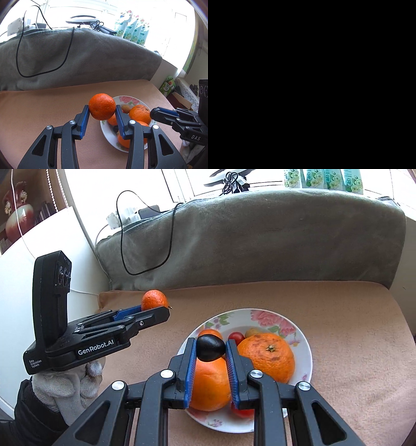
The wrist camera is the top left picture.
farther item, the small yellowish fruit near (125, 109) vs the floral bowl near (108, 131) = small yellowish fruit
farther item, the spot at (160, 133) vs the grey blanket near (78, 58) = grey blanket near (78, 58)
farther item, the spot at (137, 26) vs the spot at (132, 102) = spot at (137, 26)
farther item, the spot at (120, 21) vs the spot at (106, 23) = spot at (106, 23)
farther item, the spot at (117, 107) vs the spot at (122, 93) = spot at (122, 93)
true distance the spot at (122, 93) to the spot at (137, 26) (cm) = 44
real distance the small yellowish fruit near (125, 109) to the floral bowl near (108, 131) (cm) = 9
